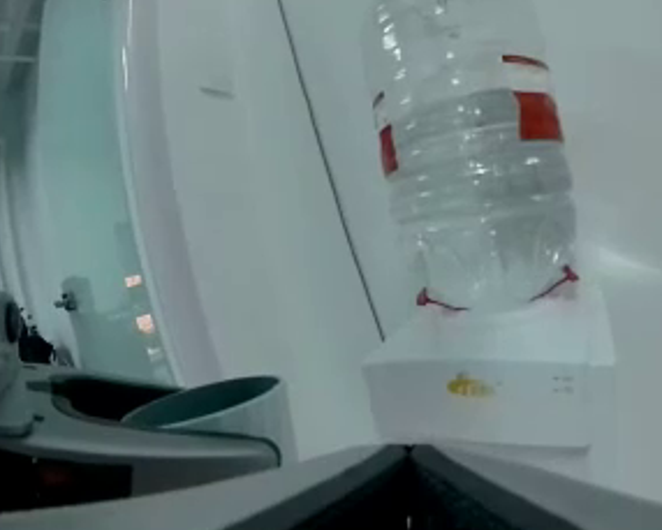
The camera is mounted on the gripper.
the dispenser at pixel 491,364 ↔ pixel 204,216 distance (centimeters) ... 70
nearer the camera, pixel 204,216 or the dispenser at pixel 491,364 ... dispenser at pixel 491,364
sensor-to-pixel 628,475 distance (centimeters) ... 46
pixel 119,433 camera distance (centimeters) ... 11
